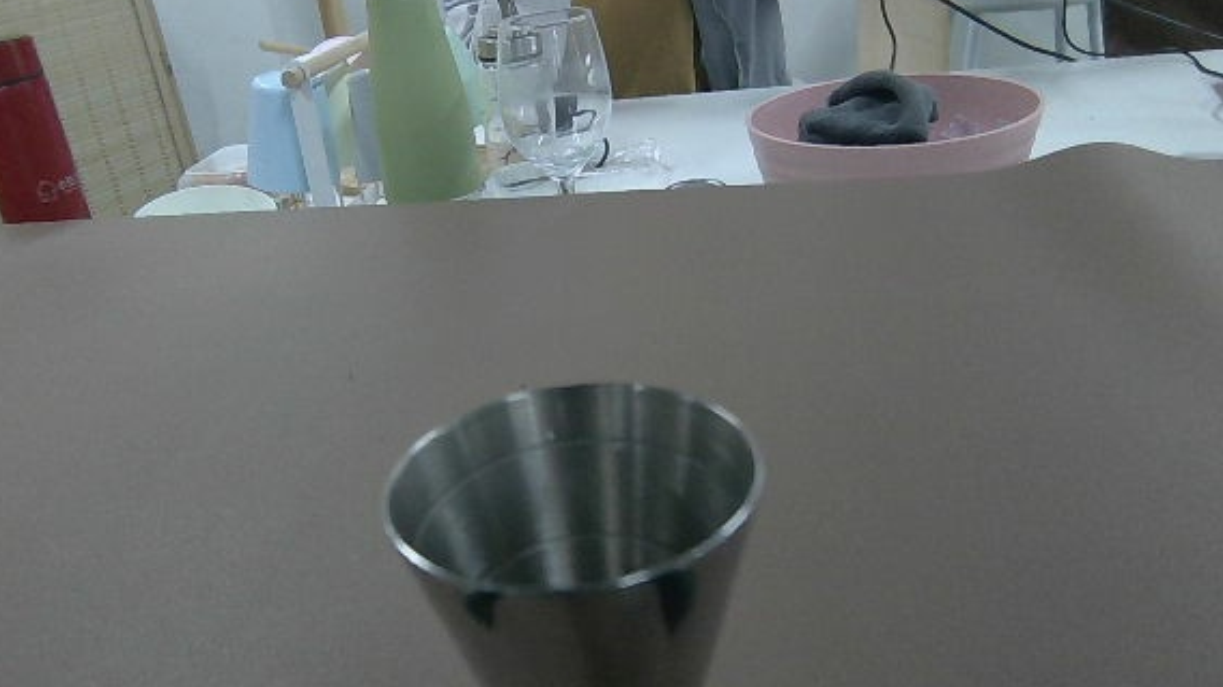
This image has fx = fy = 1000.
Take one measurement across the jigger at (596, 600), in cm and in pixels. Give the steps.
Physical span ≈ 4.3 cm
Edges: (390, 538), (716, 636)
Span in pixels = √((716 - 390)² + (636 - 538)²) = 340 px
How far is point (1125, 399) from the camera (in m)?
0.329
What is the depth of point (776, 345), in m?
0.398
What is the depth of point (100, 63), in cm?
176.7
